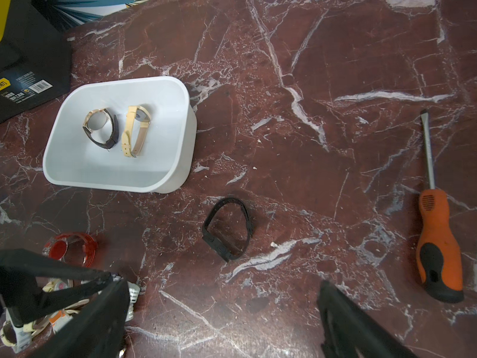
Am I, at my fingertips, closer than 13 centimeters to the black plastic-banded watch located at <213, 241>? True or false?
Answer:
False.
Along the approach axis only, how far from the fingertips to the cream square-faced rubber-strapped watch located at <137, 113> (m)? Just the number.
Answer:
0.281
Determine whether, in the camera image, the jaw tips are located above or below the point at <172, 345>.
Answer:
Above.
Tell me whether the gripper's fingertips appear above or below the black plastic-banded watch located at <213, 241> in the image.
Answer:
Below.
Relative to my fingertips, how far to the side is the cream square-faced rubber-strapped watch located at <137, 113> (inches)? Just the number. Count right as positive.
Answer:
-5.4
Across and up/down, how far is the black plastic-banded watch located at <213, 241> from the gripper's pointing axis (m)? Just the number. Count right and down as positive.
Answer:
(-0.009, 0.100)
